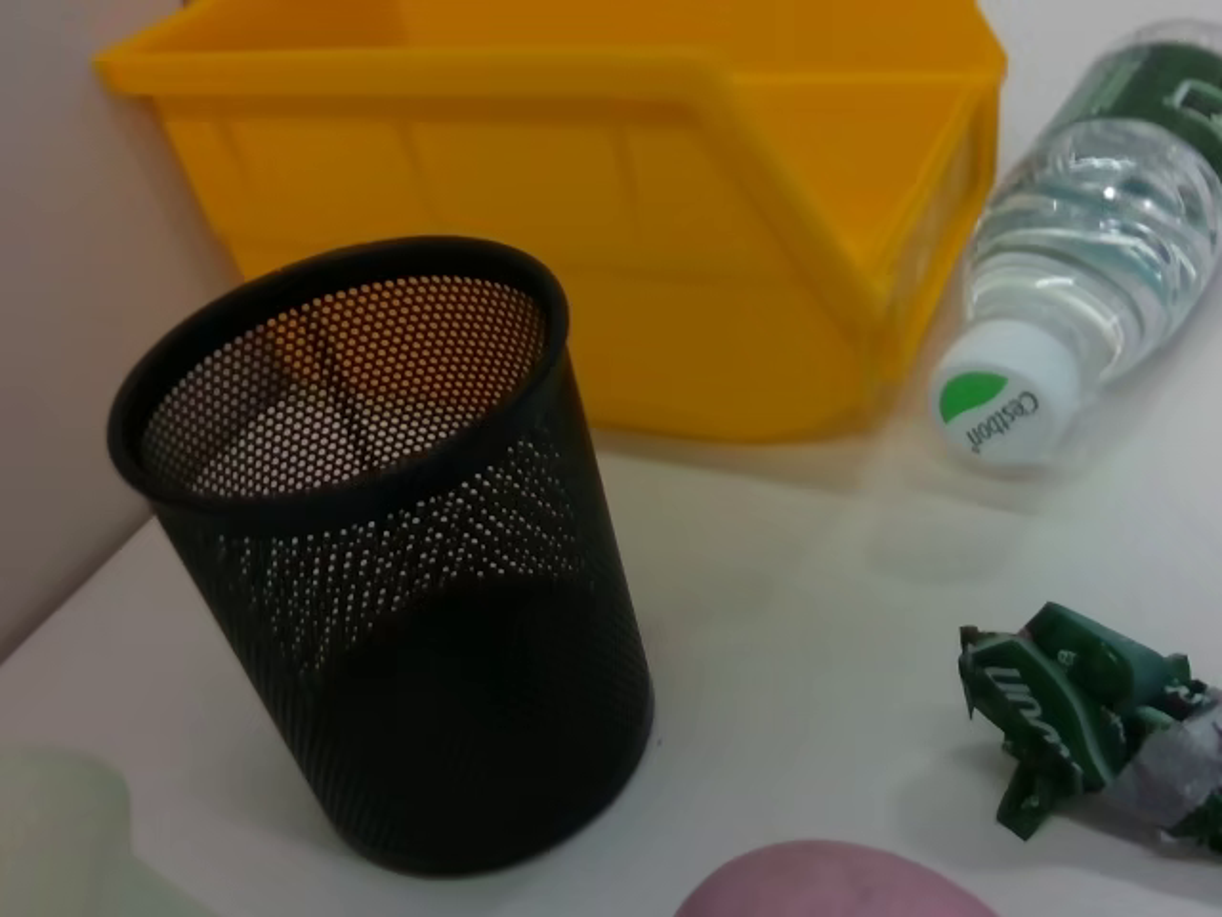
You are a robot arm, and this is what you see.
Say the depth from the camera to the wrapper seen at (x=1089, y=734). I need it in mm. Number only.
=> 211
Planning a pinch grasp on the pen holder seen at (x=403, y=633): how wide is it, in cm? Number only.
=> 7.6
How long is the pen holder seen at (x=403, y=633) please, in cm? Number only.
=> 12.9
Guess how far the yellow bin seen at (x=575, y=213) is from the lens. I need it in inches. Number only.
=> 11.4
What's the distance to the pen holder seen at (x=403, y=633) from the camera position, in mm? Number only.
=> 200
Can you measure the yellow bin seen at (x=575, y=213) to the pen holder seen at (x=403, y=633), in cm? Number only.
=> 13.2
